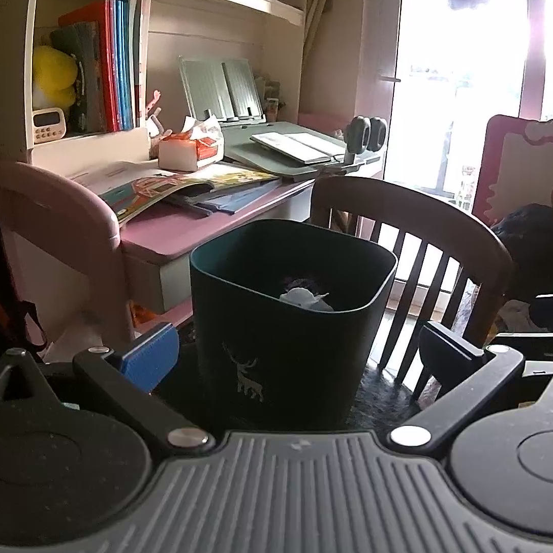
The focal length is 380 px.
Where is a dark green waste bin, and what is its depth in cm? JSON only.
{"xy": [294, 318], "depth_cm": 35.3}
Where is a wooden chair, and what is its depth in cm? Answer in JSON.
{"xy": [431, 221], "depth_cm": 62.8}
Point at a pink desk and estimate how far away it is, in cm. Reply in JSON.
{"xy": [202, 221], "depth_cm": 53.7}
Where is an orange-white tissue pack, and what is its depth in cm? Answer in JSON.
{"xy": [192, 148], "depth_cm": 68.4}
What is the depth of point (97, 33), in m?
0.599
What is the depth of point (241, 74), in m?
1.159
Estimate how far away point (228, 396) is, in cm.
44.3
